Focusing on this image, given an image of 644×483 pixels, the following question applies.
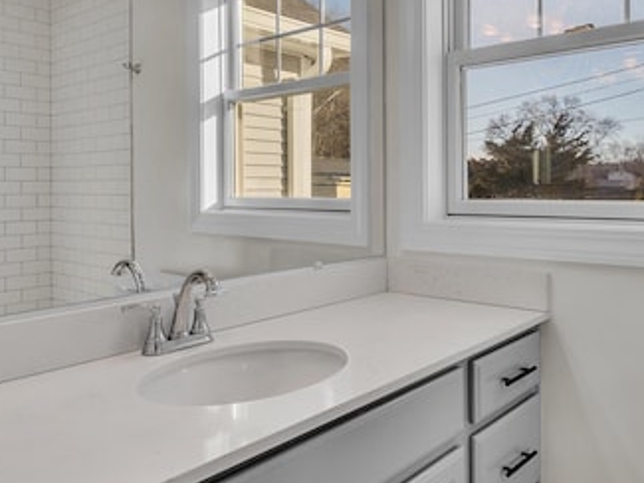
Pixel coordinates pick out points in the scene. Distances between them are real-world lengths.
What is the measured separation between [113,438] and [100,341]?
1.41 ft

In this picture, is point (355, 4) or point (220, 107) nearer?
point (220, 107)

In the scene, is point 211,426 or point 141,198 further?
point 141,198

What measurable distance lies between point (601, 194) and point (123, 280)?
4.07 ft

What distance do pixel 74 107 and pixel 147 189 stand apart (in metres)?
0.24

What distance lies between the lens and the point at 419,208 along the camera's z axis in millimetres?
1809

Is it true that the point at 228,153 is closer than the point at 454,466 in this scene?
No

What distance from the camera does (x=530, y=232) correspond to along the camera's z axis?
154cm

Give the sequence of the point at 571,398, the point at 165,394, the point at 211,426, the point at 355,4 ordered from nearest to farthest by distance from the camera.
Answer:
1. the point at 211,426
2. the point at 165,394
3. the point at 571,398
4. the point at 355,4

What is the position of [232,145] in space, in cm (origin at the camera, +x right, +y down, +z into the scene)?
(-23, -26, 157)

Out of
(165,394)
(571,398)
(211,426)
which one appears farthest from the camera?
(571,398)

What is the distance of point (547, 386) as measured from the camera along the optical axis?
1.56 metres

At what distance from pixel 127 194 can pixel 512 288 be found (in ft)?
3.36

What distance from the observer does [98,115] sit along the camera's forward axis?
1.27m

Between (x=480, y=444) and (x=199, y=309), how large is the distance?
2.36 ft

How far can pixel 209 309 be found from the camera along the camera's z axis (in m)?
1.47

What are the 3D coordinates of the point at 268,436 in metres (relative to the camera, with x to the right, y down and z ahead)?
(-0.07, 0.27, 0.86)

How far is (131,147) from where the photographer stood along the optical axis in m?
1.34

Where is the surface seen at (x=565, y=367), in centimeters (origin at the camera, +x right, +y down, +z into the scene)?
(67, 35, 152)

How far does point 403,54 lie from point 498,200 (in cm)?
57

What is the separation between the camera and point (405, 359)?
1.18 m

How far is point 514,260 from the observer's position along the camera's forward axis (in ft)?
5.24

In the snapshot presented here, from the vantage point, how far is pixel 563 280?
1.49 meters
